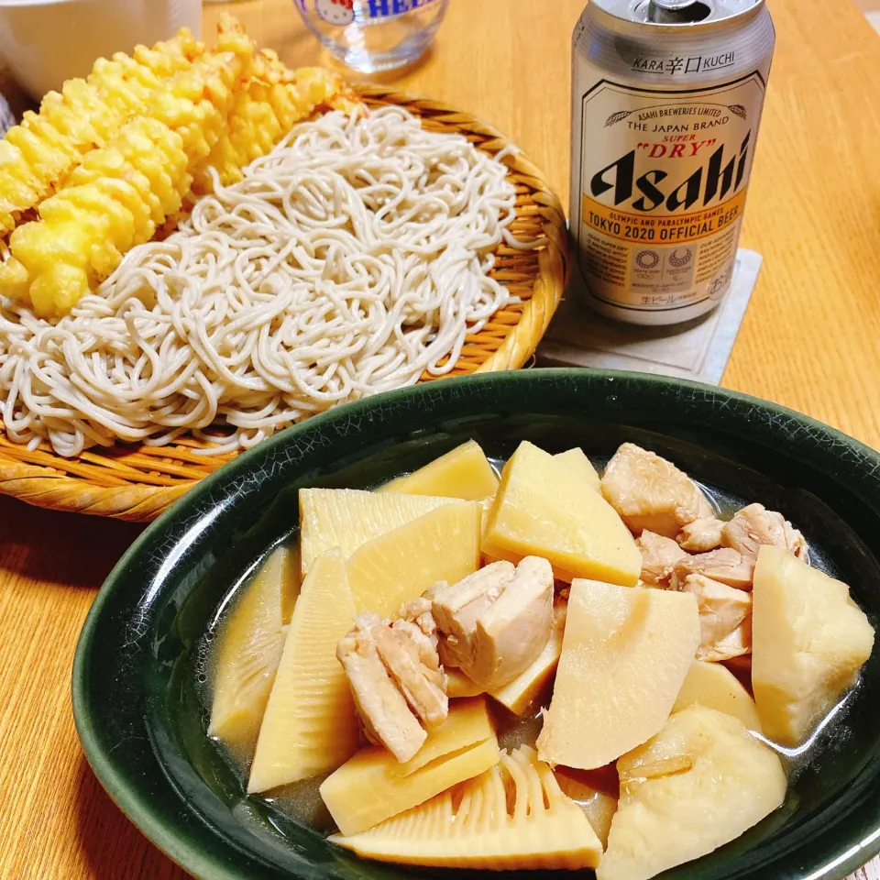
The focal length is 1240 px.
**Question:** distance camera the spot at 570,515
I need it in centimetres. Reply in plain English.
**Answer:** About 40.9 cm.

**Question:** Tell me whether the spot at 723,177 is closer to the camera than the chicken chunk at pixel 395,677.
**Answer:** no

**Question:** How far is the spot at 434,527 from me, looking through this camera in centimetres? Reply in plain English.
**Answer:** 41.0 cm from the camera.

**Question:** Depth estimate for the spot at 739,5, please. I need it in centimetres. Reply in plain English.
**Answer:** I'd say 45.4 cm.

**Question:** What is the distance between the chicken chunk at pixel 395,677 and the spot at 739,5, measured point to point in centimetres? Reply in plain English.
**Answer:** My estimate is 27.3 cm.

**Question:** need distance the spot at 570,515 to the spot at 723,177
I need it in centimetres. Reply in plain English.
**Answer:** Roughly 16.9 cm.

